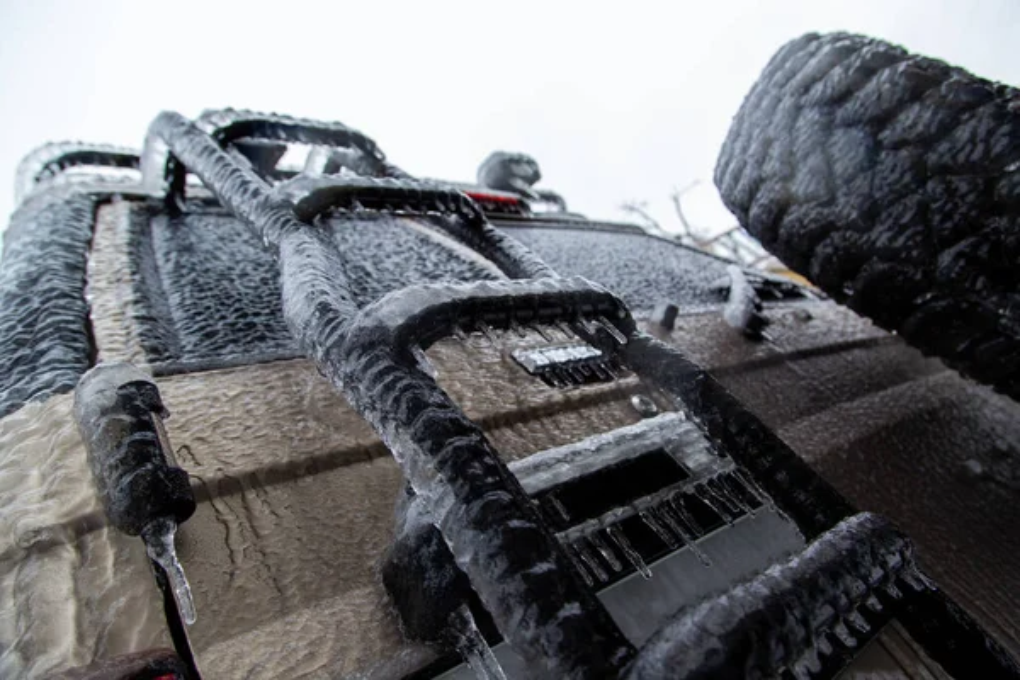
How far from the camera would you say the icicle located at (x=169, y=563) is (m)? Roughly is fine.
0.42 m
